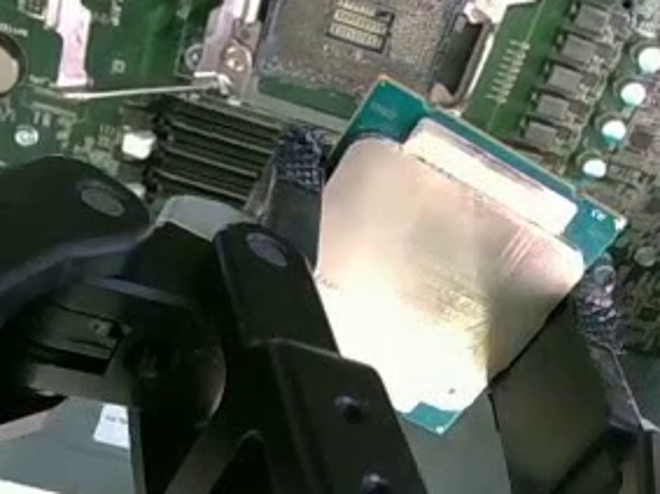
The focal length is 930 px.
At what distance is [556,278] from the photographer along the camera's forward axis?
0.469ft

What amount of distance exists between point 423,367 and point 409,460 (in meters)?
0.067

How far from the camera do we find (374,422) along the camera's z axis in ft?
0.277

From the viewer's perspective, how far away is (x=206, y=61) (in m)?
0.309

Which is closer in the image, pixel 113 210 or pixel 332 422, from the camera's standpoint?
pixel 332 422

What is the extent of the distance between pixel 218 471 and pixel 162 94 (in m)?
0.246

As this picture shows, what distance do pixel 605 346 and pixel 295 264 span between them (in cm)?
5.3

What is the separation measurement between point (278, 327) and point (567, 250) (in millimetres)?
62

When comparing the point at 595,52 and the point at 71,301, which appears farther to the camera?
the point at 595,52

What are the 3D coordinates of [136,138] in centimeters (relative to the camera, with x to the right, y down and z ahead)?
(-6.4, -3.5, 31.1)

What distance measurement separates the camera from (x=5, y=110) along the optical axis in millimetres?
328

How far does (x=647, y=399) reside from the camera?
12.60 inches

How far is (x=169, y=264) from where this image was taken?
0.109 metres

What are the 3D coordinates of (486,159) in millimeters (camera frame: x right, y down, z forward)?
(24, -13, 143)

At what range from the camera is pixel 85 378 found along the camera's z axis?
0.345ft

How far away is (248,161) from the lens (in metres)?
0.330

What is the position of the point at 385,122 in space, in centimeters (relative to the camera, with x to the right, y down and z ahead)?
(0.9, -2.0, 15.2)

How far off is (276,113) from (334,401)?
0.245 meters

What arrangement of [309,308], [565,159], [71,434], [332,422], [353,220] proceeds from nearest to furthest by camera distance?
[332,422] → [309,308] → [353,220] → [71,434] → [565,159]

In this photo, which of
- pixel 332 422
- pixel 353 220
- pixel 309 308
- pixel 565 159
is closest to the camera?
pixel 332 422

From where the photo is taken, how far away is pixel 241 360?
0.302 feet

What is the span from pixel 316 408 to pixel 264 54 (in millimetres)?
240

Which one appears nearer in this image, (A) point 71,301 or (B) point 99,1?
(A) point 71,301
